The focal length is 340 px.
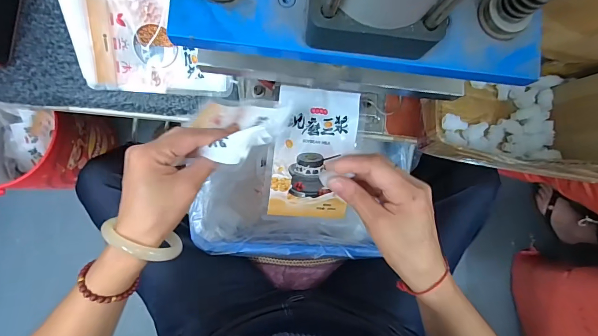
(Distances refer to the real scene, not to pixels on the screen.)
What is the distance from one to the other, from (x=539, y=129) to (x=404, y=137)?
0.547ft

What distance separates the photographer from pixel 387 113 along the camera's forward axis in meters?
0.460

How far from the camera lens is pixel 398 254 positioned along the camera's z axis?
295mm

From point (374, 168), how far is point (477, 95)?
0.256m

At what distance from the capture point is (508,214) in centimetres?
112.7

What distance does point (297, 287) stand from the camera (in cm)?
65.1

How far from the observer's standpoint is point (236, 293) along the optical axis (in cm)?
59.8

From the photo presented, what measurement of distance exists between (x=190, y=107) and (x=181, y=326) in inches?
14.22

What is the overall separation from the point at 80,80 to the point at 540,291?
1.243m

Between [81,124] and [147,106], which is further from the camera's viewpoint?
[81,124]

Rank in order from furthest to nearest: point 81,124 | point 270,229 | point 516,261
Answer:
1. point 516,261
2. point 81,124
3. point 270,229

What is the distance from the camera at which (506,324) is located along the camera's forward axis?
111.9 centimetres

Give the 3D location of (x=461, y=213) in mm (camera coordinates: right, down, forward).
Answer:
(293, 82, 612)

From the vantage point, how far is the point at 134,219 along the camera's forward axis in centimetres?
29.2

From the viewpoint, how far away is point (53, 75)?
0.410m

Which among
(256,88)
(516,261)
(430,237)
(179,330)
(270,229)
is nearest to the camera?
(430,237)

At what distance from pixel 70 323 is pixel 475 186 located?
23.77 inches

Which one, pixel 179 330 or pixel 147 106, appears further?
pixel 179 330

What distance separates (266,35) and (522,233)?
1.246m

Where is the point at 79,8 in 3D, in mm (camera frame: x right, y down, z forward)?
(-244, -178, 378)

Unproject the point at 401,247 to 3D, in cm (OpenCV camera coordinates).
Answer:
(8.9, 6.8, 29.3)

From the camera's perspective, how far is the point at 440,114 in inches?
17.47

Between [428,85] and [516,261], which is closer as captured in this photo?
[428,85]
